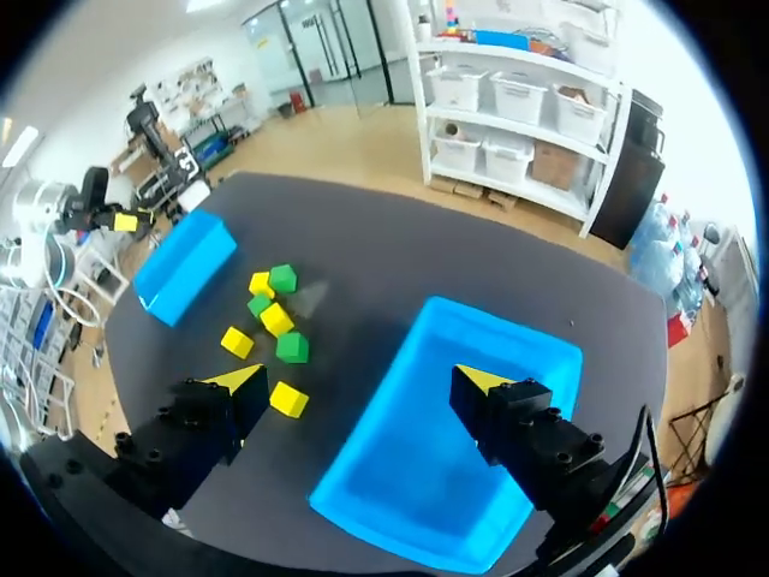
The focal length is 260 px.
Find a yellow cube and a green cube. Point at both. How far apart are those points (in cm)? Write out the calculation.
Yellow cube: pixel (236, 341), depth ≈ 30.0 cm
Green cube: pixel (292, 351), depth ≈ 27.8 cm
Difference across the image ≈ 8.9 cm
Depth difference = 30.0 - 27.8 = 2.2 cm
Straight-line distance = sqrt(difference across the image^2 + depth difference^2) = sqrt(8.9^2 + 2.2^2) = 9.2 cm
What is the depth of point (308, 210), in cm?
47.7
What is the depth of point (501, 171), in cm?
121.1
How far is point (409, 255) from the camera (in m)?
0.36
